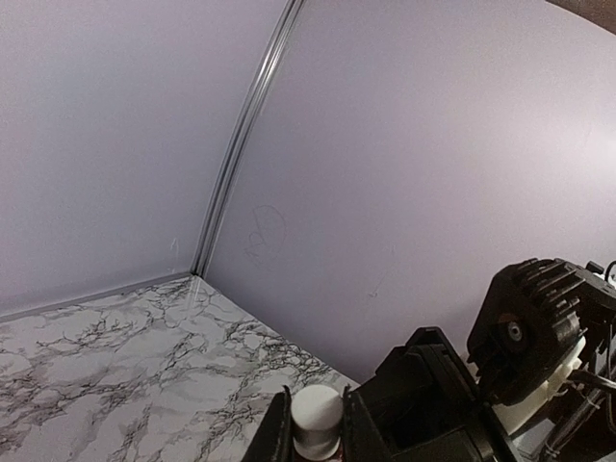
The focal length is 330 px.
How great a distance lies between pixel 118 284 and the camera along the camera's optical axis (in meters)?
0.629

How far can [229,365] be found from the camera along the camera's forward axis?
1.841ft

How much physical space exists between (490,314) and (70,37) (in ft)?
1.956

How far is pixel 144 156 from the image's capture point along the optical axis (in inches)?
22.73

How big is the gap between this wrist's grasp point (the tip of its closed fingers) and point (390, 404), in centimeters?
5.1

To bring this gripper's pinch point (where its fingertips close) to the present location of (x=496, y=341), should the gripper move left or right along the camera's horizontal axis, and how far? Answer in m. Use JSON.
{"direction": "right", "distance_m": 0.066}

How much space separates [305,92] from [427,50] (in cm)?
29.2

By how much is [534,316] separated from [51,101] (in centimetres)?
60.0

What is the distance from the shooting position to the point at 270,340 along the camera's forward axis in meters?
0.685

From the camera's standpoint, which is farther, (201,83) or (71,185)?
(201,83)

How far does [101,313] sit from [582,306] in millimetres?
680

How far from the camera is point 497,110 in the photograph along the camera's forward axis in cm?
53.1

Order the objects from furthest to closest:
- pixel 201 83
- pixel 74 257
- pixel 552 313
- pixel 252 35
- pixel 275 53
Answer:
pixel 275 53
pixel 252 35
pixel 201 83
pixel 74 257
pixel 552 313

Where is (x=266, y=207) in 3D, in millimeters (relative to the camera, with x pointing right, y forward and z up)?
(-115, 773, 72)

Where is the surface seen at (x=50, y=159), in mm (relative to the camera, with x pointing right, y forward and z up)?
(-433, 403, 129)

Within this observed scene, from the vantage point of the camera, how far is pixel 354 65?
64.5cm

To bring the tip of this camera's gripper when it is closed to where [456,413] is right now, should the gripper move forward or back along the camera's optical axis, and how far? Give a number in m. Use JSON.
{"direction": "forward", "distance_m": 0.027}

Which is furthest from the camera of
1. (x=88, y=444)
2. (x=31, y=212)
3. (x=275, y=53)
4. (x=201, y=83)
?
(x=275, y=53)

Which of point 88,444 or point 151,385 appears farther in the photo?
point 151,385

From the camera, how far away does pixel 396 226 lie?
2.118 ft

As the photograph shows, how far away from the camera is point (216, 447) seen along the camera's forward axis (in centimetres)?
38.3

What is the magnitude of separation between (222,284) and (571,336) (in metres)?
0.854

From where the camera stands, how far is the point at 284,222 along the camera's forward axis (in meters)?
0.755

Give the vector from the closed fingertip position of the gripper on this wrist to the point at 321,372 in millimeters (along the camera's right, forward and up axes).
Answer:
(16, 553, -230)

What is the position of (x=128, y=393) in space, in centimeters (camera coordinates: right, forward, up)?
(-28.2, 40.0, -23.6)

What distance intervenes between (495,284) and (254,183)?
0.728 metres

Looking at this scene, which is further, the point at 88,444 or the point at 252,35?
the point at 252,35
